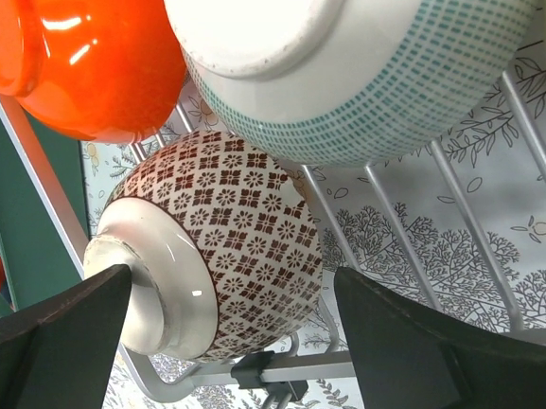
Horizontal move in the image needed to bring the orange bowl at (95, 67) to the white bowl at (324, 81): right.
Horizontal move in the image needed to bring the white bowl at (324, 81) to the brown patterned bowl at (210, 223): left.
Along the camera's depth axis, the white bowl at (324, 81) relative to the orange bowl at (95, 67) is closer.
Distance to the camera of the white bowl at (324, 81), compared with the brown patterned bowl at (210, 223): closer.
